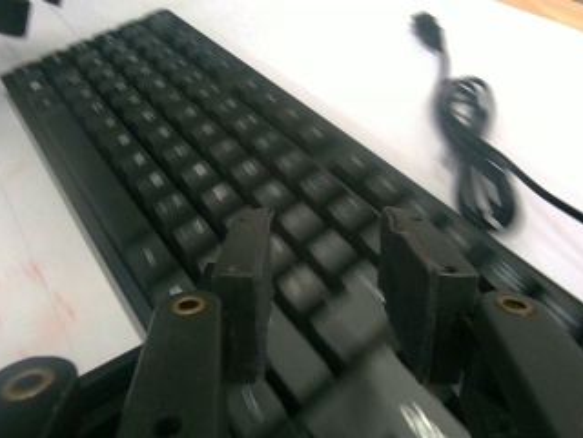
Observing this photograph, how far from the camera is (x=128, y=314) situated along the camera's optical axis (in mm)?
165

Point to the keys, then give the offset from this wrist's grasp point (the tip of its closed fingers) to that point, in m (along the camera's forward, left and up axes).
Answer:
[179,137], offset (0.090, 0.066, 0.048)

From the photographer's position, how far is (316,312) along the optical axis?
14.2 cm

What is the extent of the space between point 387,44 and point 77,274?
0.26m

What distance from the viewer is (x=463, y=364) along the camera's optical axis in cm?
7.4

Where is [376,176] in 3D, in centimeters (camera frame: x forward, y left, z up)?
(17.8, -3.8, 1.9)

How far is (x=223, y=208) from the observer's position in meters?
0.17

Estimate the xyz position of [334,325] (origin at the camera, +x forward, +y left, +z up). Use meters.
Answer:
(0.136, -0.015, -0.037)

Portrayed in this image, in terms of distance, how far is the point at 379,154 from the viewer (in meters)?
0.22

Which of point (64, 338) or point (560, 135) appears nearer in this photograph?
point (64, 338)

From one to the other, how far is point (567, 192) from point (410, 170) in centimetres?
7.9

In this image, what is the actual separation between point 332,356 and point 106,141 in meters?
0.16

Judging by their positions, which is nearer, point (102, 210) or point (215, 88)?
point (102, 210)

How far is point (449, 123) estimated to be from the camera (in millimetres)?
224

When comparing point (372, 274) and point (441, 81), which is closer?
point (372, 274)

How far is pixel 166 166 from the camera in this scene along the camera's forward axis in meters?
0.19

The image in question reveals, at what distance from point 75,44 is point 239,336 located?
0.28 m

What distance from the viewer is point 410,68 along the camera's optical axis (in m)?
0.28
